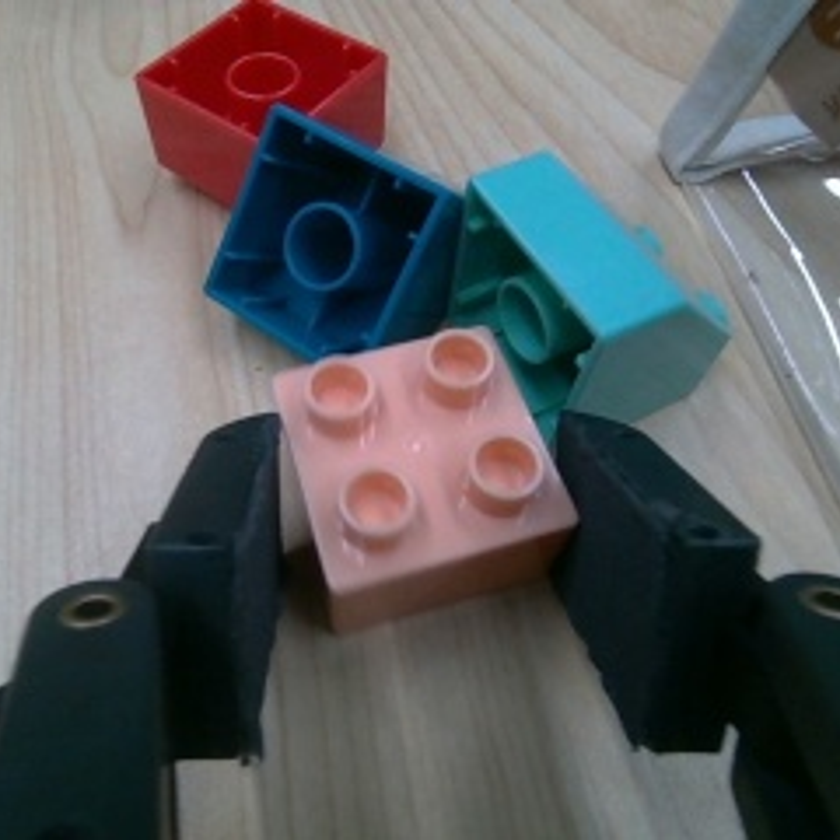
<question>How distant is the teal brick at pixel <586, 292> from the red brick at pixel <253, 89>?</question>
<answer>Roughly 8 cm</answer>
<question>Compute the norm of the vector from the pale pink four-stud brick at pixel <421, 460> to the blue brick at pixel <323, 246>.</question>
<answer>Roughly 5 cm</answer>
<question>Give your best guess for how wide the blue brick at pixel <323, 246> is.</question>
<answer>Roughly 3 cm</answer>
